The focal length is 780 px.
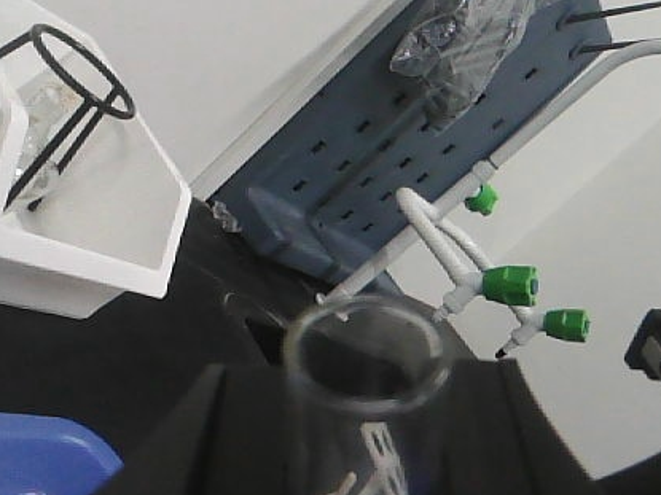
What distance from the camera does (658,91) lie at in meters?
1.447

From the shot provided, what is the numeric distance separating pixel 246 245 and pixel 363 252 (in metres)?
0.294

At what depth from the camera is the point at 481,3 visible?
85.6 centimetres

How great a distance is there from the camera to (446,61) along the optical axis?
85.7 cm

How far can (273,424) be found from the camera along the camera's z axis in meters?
0.094

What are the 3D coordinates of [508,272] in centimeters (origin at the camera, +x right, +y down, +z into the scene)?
(17.8, 2.6, 78.3)

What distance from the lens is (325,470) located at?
0.300 ft

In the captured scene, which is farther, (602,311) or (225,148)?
(602,311)

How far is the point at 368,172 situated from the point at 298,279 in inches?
7.08

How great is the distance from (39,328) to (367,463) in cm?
46.1

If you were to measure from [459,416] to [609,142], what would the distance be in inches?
59.52

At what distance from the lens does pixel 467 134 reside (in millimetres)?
1131

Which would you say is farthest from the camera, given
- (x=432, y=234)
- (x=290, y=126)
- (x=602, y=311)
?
(x=602, y=311)

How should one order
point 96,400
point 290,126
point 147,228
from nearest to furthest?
point 96,400 → point 147,228 → point 290,126

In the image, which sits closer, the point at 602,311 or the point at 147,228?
the point at 147,228

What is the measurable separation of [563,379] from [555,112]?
750 millimetres

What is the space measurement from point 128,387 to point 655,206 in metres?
1.239

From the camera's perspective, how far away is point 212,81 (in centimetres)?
83.1

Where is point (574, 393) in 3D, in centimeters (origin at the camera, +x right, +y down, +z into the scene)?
(46.7, 28.2, 151.2)

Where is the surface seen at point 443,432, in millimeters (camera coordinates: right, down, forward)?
(13, 21, 89)

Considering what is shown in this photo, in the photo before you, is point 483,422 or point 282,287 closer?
point 483,422

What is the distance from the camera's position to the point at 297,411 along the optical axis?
9.2 cm

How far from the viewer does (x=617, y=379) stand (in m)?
1.479
